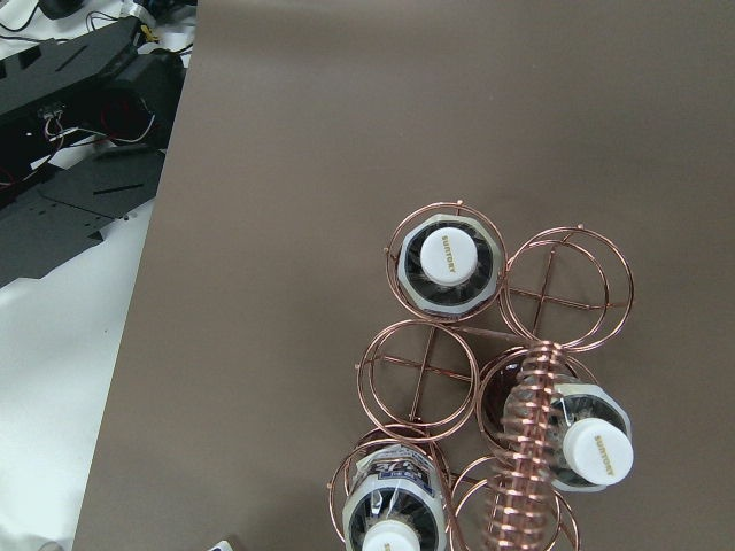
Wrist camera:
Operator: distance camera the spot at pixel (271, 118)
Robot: 54.1 centimeters
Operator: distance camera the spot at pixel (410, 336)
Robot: 49.8 centimeters
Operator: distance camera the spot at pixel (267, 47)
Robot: 54.9 centimeters
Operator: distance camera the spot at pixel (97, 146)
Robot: 55.8 centimeters
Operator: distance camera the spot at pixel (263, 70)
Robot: 54.8 centimeters
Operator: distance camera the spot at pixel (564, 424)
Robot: 29.8 centimeters
